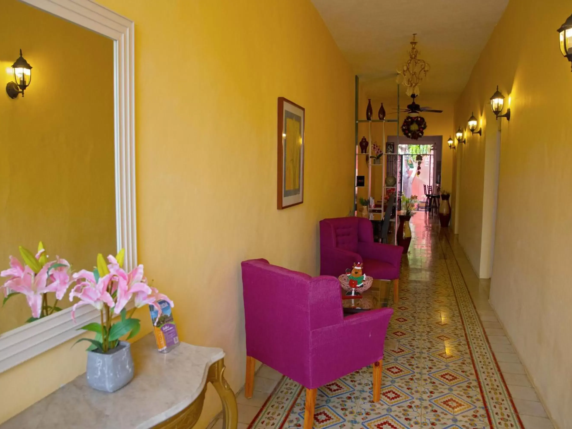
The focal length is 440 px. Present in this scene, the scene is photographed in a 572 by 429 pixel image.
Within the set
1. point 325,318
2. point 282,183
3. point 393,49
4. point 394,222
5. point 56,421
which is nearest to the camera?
point 56,421

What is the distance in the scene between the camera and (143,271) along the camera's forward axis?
1.84 m

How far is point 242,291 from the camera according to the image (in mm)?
3133

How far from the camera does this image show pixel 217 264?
2.74 metres

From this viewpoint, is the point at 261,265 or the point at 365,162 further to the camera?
the point at 365,162

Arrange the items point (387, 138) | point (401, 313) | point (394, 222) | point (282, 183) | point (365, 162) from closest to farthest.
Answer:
1. point (282, 183)
2. point (401, 313)
3. point (394, 222)
4. point (365, 162)
5. point (387, 138)

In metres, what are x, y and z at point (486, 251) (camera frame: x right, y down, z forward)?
(2.91, 0.54, 6.43)

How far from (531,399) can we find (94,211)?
10.2 feet

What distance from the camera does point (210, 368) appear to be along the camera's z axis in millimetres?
1818

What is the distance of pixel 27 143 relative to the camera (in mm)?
1394

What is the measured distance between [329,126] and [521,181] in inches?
100

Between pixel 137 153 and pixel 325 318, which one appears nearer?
pixel 137 153

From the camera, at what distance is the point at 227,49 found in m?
2.74

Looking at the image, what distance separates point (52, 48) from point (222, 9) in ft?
4.61

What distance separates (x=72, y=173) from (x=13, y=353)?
2.01 ft

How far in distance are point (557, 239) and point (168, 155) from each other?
2.50 metres

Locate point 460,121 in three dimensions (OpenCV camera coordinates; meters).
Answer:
(4.13, -2.21, 10.52)

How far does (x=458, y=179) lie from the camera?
34.8 feet

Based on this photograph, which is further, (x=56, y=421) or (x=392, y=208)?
(x=392, y=208)

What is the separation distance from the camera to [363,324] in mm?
2800

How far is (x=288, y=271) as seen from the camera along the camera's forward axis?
2687 millimetres

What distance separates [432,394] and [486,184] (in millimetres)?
4052

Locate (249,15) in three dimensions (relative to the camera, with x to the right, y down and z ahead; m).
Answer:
(-0.25, -1.37, 3.05)
